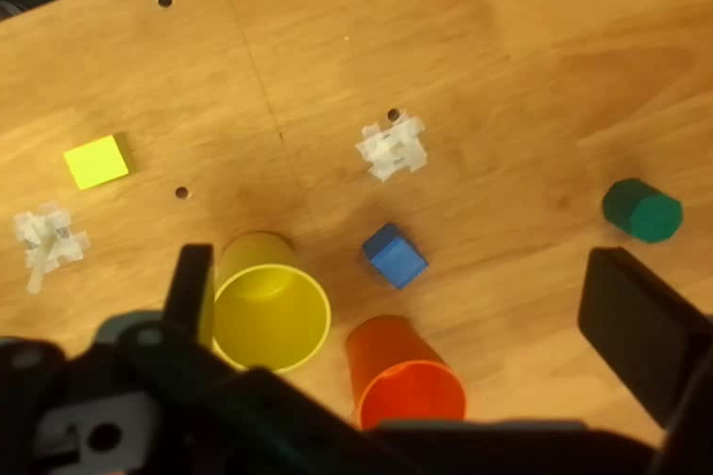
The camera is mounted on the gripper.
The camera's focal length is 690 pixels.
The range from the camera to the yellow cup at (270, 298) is 20.2 inches.
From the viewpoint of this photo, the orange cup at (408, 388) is 21.0 inches away.
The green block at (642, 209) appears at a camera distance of 19.0 inches.
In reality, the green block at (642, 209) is 1.4 inches wide.
